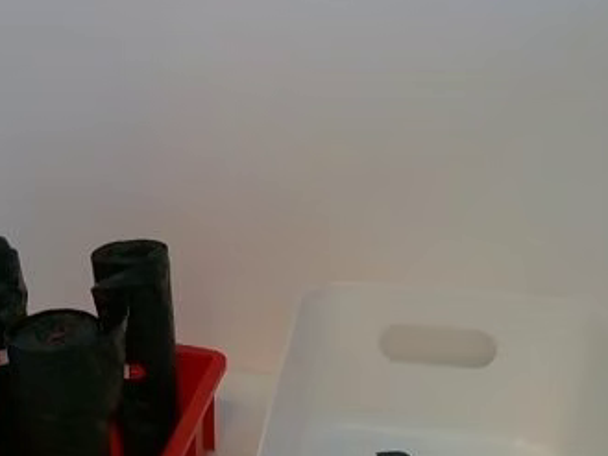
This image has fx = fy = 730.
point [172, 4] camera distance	20.9 in
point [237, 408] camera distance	22.6 in
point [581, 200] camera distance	21.0 in
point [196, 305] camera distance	24.2 in
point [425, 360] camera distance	21.0 in
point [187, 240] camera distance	23.4 in
